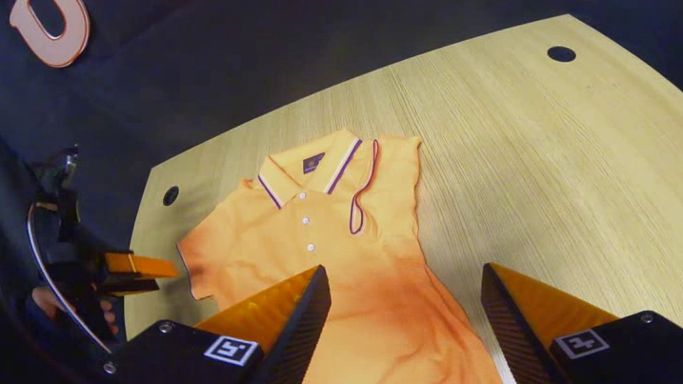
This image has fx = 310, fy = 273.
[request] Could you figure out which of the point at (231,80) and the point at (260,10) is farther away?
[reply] The point at (231,80)
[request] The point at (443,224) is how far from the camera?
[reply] 332 mm
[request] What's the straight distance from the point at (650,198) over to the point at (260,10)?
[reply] 619 mm
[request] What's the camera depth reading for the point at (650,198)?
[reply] 215 mm
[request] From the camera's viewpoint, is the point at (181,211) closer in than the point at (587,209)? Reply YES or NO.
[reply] NO
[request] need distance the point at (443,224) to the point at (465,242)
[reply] 36 mm
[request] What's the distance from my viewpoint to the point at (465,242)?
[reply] 309 mm
